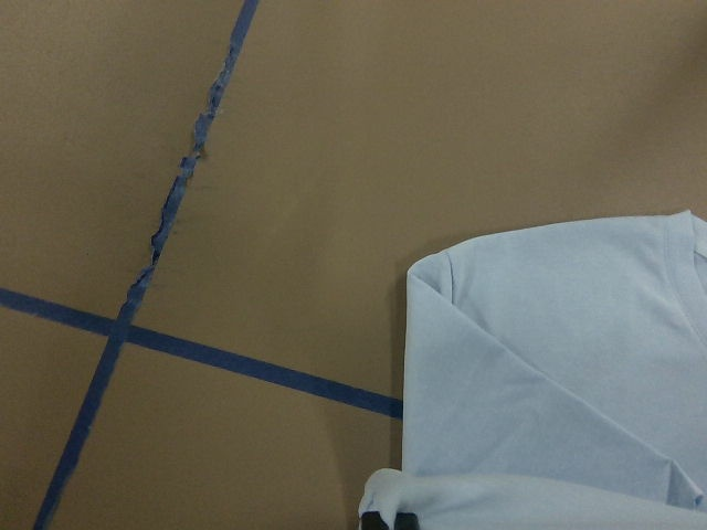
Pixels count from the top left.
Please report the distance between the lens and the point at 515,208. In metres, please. 0.328 metres
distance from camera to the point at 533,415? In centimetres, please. 29.0 centimetres
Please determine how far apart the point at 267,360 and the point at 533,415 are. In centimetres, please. 15.4 centimetres
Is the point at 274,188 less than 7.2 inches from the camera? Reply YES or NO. NO
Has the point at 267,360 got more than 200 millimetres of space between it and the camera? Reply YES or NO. YES
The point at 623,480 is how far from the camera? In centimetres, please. 28.2 centimetres
